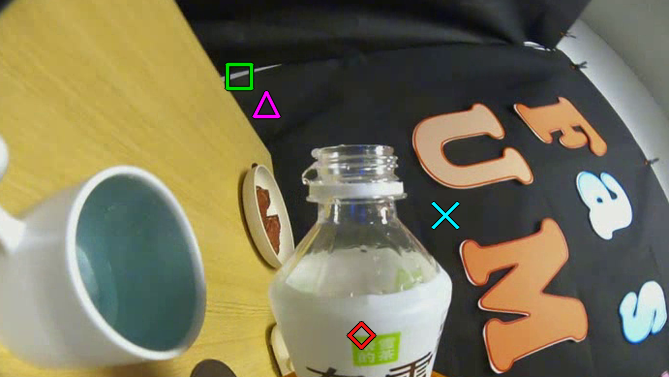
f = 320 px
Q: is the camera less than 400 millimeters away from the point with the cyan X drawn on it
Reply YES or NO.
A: NO
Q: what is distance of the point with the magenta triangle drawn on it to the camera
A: 904 millimeters
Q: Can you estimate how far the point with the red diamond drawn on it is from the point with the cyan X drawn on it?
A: 645 millimeters
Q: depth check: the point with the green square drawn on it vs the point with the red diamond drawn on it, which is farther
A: the point with the green square drawn on it
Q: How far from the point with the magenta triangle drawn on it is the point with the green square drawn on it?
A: 185 millimeters
